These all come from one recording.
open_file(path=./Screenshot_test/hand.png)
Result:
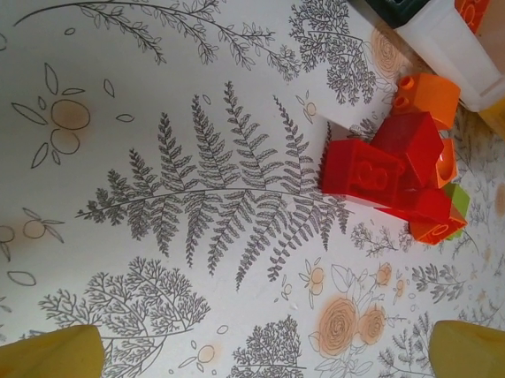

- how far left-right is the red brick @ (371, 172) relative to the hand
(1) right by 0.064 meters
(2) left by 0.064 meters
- (1)
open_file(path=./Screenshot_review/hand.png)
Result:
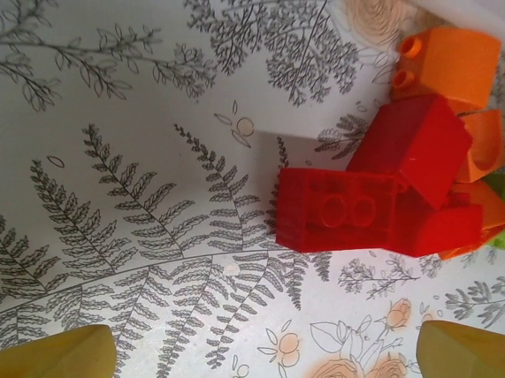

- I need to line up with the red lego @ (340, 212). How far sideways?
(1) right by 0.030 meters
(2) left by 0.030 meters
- (1)
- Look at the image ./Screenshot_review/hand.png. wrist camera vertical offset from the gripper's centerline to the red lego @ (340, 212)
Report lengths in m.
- up by 0.012 meters
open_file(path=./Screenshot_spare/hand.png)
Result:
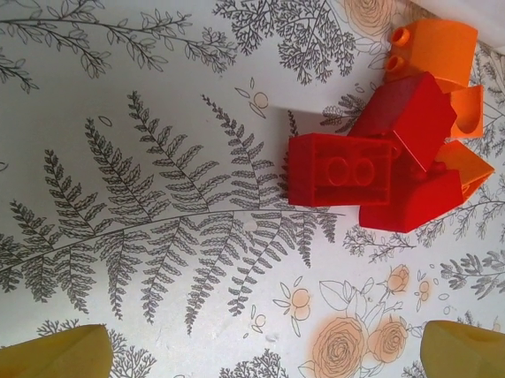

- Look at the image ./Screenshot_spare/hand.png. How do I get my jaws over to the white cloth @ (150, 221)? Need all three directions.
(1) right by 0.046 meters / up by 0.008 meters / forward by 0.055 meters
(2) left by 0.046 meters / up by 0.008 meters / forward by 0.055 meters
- (2)
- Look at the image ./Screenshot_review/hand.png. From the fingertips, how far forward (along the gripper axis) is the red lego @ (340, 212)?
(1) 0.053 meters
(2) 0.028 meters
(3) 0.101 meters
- (1)
